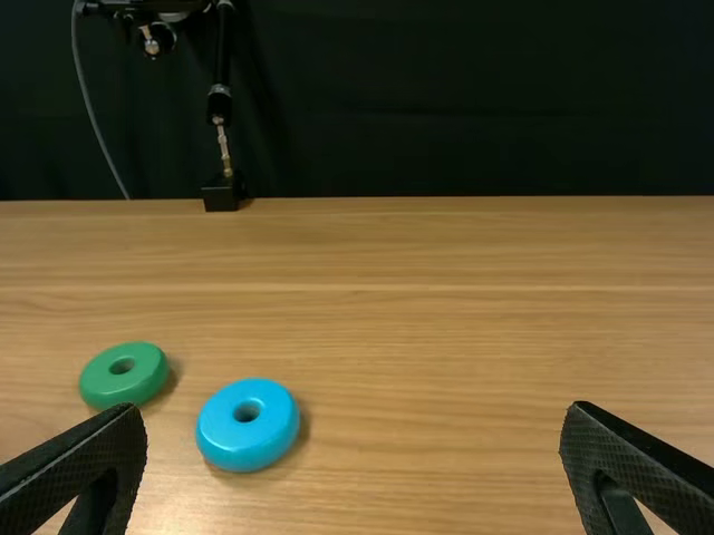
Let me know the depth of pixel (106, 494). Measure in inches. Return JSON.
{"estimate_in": 3.3}
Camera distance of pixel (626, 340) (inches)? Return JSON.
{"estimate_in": 13.4}
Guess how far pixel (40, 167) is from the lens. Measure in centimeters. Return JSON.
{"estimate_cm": 74.3}
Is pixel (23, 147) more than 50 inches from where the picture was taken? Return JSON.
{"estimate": false}
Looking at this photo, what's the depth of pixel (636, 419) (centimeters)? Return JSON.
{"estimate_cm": 27.6}
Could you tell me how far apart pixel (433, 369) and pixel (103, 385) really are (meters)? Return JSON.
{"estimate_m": 0.231}
